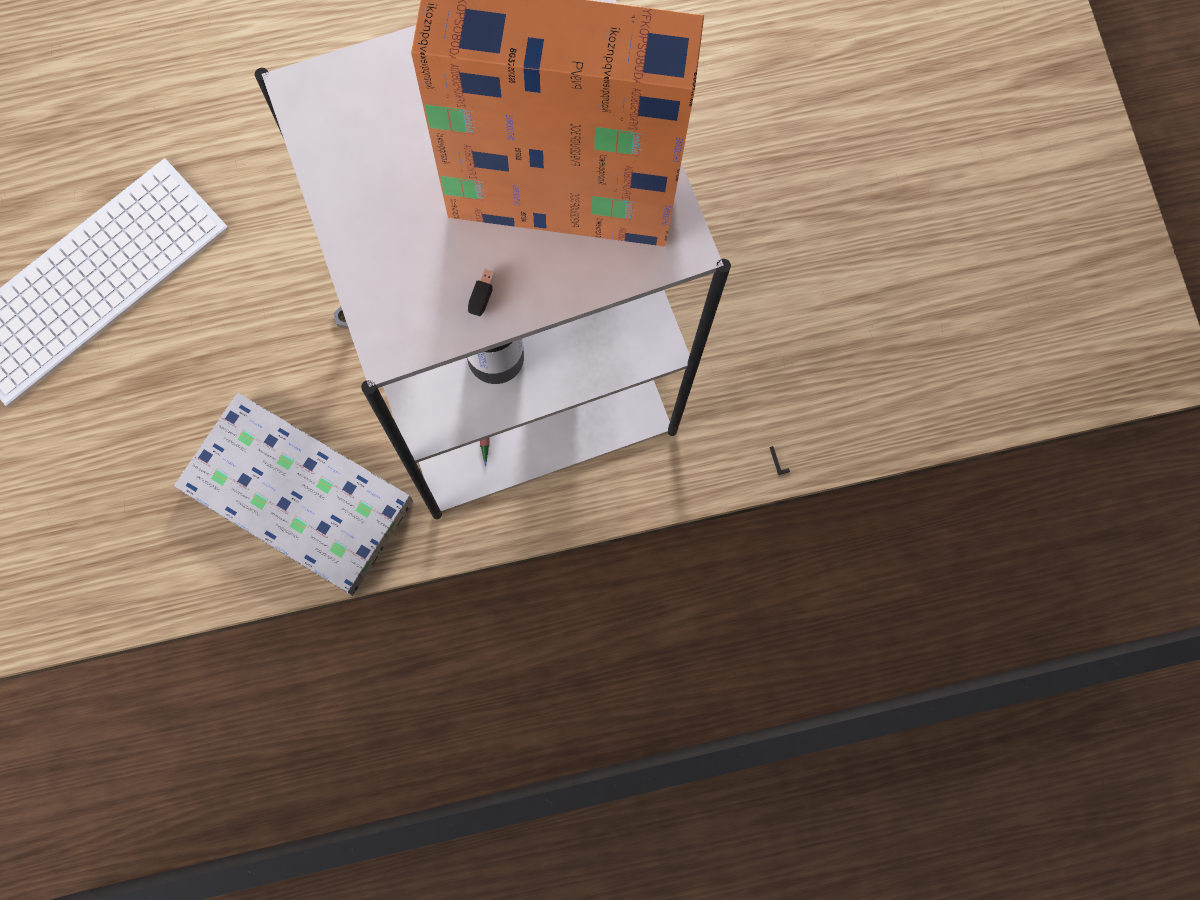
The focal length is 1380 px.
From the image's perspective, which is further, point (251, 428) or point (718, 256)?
point (251, 428)

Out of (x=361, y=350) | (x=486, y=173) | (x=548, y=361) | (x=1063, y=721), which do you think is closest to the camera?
(x=486, y=173)

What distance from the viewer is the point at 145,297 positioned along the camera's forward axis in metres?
1.78

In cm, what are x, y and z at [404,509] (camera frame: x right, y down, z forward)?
(-24.2, 7.4, 170.5)

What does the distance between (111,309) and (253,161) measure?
0.27 meters

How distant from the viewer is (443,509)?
1.72 m

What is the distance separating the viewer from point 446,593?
2305 millimetres

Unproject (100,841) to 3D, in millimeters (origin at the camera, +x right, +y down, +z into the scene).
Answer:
(-800, 627, 2206)

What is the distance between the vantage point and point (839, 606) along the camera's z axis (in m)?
2.31

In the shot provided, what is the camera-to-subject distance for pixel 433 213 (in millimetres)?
1173

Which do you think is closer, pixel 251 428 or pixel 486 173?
pixel 486 173

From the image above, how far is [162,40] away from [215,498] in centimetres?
64.9

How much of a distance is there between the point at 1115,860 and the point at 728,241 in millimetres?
1227

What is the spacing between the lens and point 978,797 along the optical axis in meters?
2.25

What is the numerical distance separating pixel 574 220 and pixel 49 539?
92.3 cm

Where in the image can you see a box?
(294, 493)

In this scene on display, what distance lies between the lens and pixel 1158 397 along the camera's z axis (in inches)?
70.06

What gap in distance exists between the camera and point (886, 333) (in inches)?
70.50

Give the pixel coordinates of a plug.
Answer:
(481, 294)
